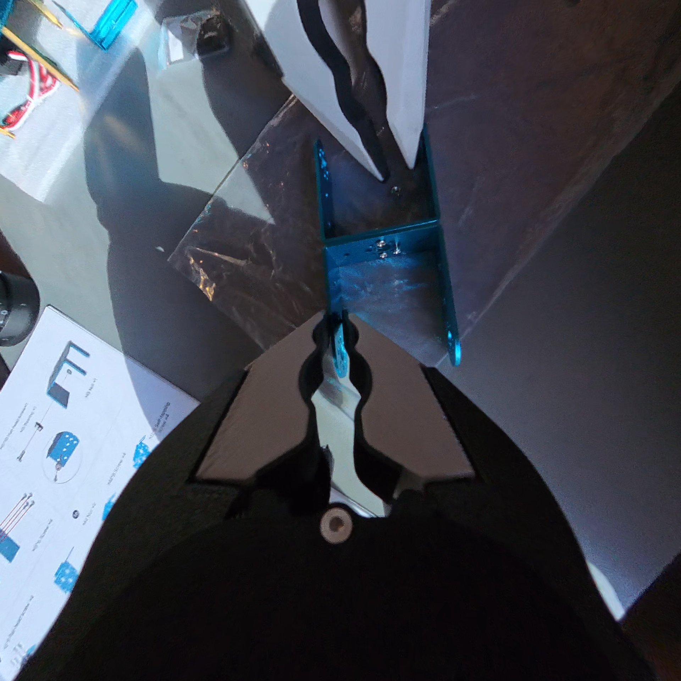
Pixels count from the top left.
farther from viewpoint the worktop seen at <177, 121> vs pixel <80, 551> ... The worktop seen at <177, 121>.
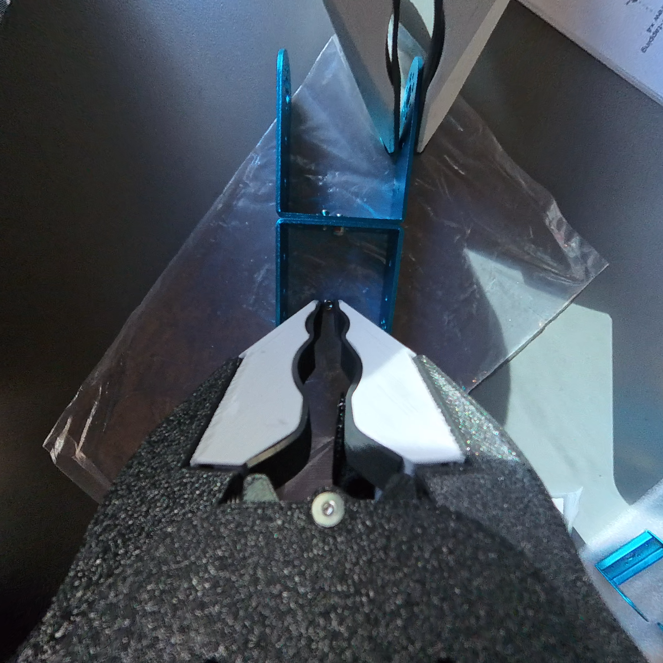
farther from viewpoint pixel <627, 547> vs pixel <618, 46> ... Pixel <627, 547>.
